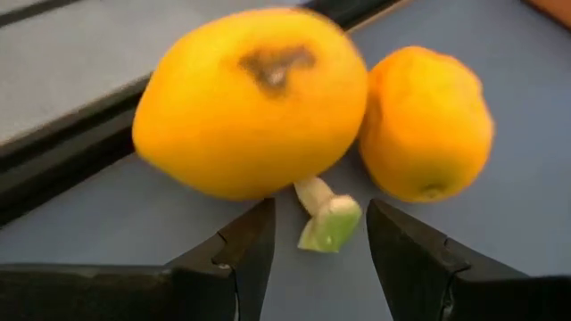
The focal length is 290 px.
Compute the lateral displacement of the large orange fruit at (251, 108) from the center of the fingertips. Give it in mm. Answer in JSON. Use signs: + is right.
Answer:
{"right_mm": -20}
